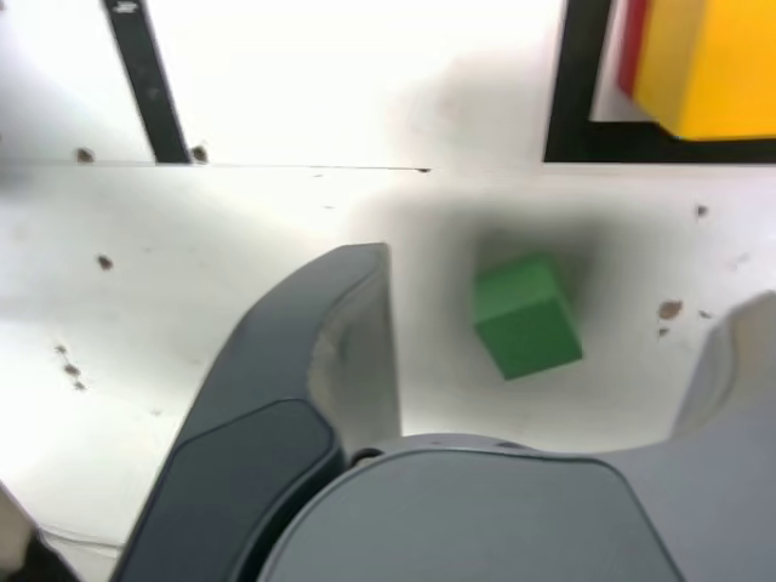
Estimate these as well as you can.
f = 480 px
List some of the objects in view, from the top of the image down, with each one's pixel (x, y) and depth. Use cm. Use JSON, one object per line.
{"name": "red block", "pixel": [631, 18], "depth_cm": 17.4}
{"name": "yellow block", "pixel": [707, 68], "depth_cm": 11.5}
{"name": "green cube", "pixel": [523, 315], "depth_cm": 21.1}

